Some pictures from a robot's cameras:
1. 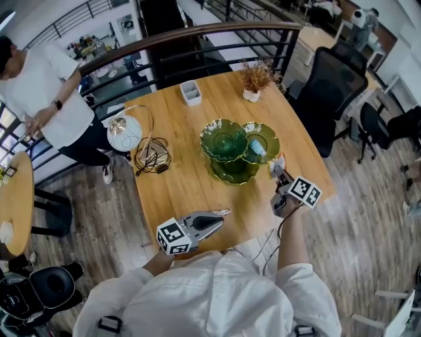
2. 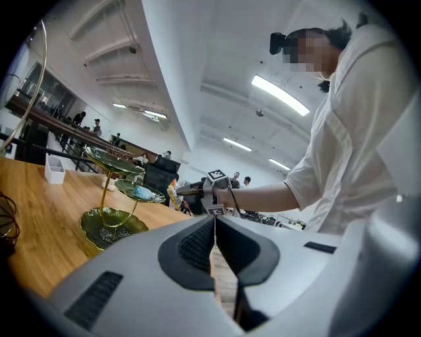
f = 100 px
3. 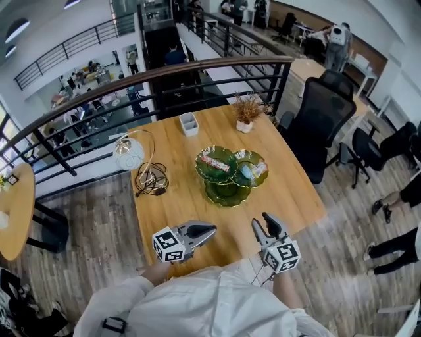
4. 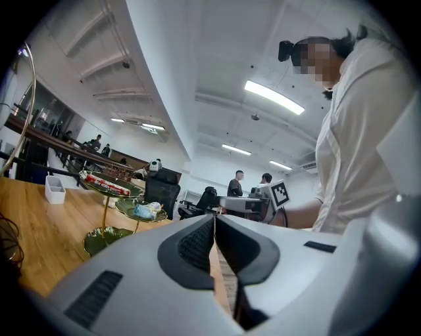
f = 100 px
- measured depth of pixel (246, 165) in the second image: 5.0 meters.
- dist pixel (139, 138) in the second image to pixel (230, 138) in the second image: 4.6 meters.
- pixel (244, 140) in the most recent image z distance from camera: 4.0 meters.
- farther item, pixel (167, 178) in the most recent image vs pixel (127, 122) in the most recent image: Pixel (127, 122) in the most recent image.
